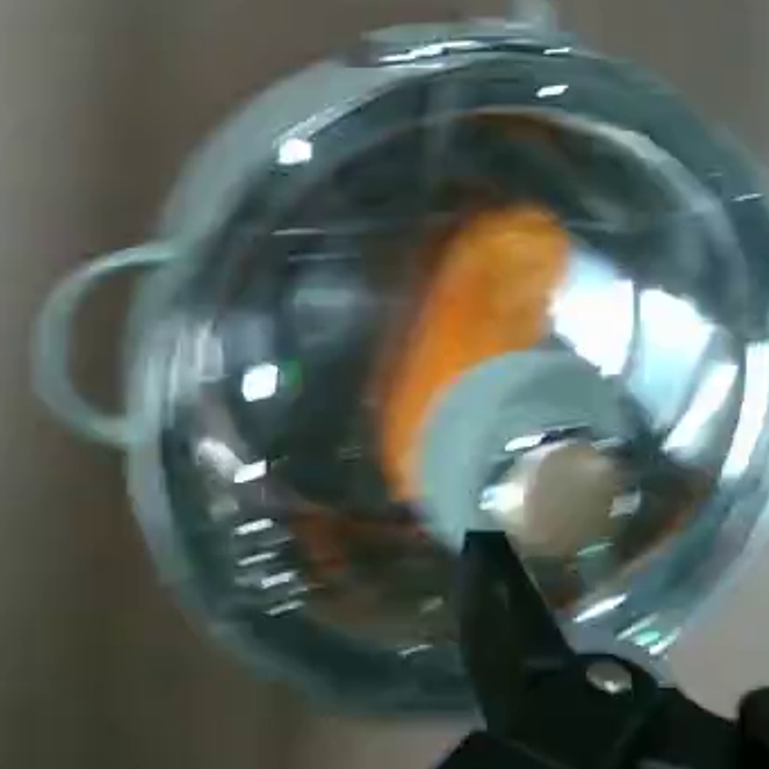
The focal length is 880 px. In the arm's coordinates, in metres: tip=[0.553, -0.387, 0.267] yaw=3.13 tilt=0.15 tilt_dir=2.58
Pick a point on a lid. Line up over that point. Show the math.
Lid: pixel (495, 294)
Spot straight below the gripper: (187, 335)
Error right in the image ≈ 0.126 m
Error up in the image ≈ -0.005 m (measured parallel to the ground, though from here the point appears above the landing spot)
Image right, in the arm's axes = (cos(yaw), sin(yaw)) = (cos(3.13), sin(3.13)) = (-1.000, 0.012)
Image up, in the arm's axes = (-sin(yaw), cos(yaw)) = (-0.012, -1.000)
Move = error right · image right + error up · image up = 0.126 · (-1.000, 0.012) + (-0.005) · (-0.012, -1.000) = (-0.126, 0.007) m
Goal = tip + move = (0.553, -0.387) + (-0.126, 0.007) = (0.427, -0.380) m
Length of the move = √((-0.126)² + 0.007²) = 0.126 m
Lined up before the move (within 0.02 m)? 0.126 ≥ 0.02, so no
